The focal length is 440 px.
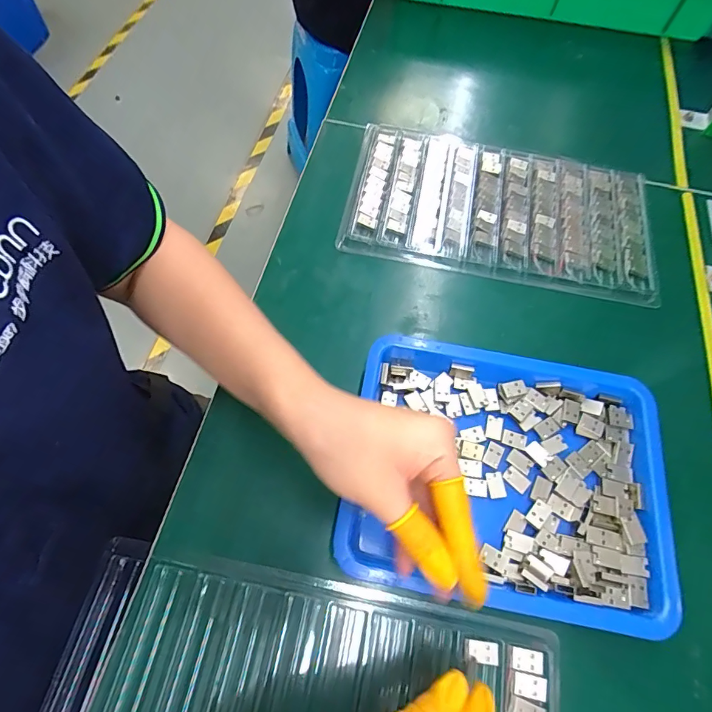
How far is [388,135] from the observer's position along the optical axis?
1.516 ft

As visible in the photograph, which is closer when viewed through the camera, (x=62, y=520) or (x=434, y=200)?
(x=62, y=520)

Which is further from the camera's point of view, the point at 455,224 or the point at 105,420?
the point at 455,224

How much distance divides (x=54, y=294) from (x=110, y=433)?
9.4cm

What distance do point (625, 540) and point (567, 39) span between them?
62.6 centimetres

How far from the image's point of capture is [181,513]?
30.0cm

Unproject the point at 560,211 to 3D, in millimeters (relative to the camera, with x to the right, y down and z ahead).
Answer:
(201, -142, 429)

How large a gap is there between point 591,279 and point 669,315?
0.233ft

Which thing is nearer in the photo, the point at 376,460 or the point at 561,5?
the point at 376,460

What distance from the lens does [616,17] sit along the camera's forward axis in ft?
1.92

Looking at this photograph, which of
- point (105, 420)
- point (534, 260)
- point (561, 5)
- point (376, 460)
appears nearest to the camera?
point (376, 460)

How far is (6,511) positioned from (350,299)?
27.1cm

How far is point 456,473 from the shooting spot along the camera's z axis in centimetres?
22.4

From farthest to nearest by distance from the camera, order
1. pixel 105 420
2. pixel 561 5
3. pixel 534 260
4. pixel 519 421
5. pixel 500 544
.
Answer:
pixel 561 5, pixel 534 260, pixel 519 421, pixel 500 544, pixel 105 420

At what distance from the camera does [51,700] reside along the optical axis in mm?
259

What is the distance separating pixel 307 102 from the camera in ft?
4.12

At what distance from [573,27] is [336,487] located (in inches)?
27.66

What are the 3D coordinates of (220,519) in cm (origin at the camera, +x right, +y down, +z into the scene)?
(-9.5, 11.4, 30.6)

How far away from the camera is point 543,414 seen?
0.34 m

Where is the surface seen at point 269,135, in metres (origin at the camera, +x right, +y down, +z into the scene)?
(-0.310, -0.788, 1.562)

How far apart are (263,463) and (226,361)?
96mm

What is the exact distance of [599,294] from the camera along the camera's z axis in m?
0.40

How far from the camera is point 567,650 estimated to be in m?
0.28
